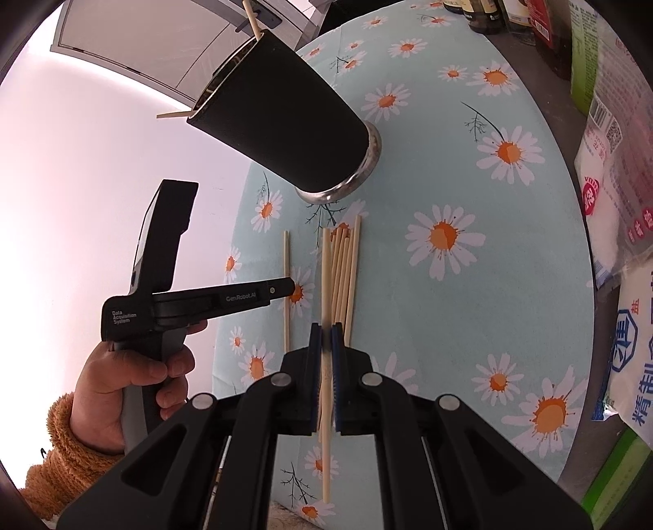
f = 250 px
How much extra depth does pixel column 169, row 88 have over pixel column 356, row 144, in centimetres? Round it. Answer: It's 75 cm deeper.
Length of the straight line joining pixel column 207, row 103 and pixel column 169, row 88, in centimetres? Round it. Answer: approx 151 cm
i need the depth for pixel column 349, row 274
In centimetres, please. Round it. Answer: Pixel column 349, row 274 sits about 22 cm away.
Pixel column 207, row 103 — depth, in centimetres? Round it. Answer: Its depth is about 13 cm.
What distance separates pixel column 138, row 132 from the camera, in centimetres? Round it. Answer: Depth: 96 cm.
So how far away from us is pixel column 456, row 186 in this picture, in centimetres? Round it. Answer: Depth: 18 cm.
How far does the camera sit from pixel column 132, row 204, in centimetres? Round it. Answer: Around 101 cm.
